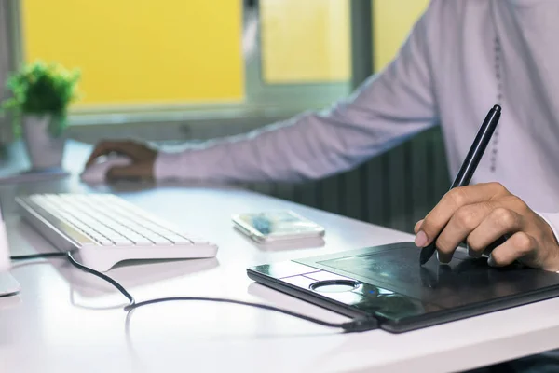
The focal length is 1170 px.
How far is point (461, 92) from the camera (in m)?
1.438
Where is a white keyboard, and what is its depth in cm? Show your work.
Position in the image: (107, 229)
Endpoints: (18, 203), (215, 254)
Size in pixels = sqrt((215 - 18)**2 + (254 - 203)**2) = 203 px
Real size ~ 19.0 cm
Depth = focal length * real size / size in pixels = 1170 * 19.0 / 203 = 109.5 cm
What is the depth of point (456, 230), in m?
0.941
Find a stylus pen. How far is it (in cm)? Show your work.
Position in the image: (468, 167)
Endpoints: (421, 264), (497, 105)
Size in pixels = sqrt((497 - 421)**2 + (264 - 105)**2) = 176 px
Real size ~ 14.8 cm
Depth = focal length * real size / size in pixels = 1170 * 14.8 / 176 = 98.4 cm
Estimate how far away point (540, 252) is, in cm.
94.1
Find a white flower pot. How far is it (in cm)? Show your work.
Position in the image: (42, 143)
Endpoints: (30, 115), (52, 167)
Size in pixels = sqrt((52 - 30)**2 + (167 - 115)**2) = 56 px
Real size ~ 8.4 cm
Depth = focal length * real size / size in pixels = 1170 * 8.4 / 56 = 175.5 cm
